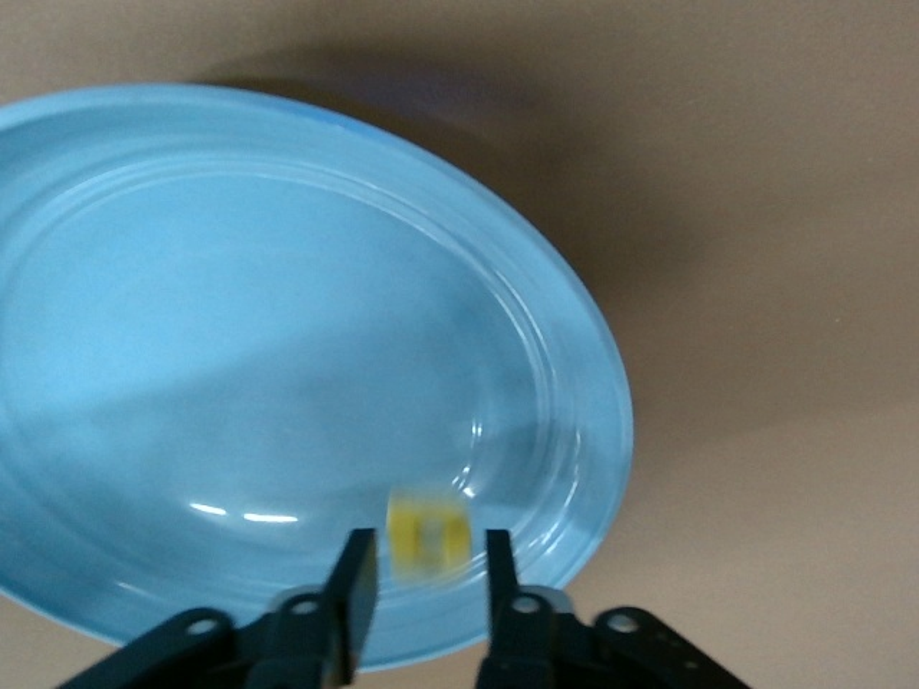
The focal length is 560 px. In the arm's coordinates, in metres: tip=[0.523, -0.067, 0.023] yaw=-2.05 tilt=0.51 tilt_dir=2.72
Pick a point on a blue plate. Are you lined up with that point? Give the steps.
Blue plate: pixel (276, 319)
Spot straight below the gripper: (428, 561)
Gap right in the picture ~ -0.037 m
Gap up in the picture ~ 0.069 m
Picture right, in the arm's axes = (cos(yaw), sin(yaw)) = (cos(-2.05), sin(-2.05)) = (-0.461, -0.887)
Picture up, in the arm's axes = (-sin(yaw), cos(yaw)) = (0.887, -0.461)
Move = gap right * picture right + gap up * picture up = -0.037 * (-0.461, -0.887) + 0.069 * (0.887, -0.461) = (0.078, 0.001) m
Goal = tip + move = (0.523, -0.067) + (0.078, 0.001) = (0.601, -0.066) m
Length of the move = sqrt(0.078**2 + 0.001**2) = 0.078 m
Lined up (within 0.02 m)? 0.078 >= 0.02, so no
